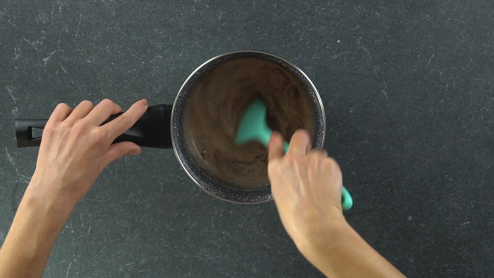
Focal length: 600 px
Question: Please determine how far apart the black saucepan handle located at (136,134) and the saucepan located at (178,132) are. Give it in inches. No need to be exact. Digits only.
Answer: 2

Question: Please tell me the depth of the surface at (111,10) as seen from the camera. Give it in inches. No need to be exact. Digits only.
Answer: 29

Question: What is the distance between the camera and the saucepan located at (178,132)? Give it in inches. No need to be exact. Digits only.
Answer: 26

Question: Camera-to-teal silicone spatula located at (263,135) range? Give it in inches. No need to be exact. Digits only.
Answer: 28

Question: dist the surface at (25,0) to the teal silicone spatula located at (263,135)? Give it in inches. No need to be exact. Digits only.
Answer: 14

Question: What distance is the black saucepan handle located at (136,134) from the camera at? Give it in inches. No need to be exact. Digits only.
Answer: 25

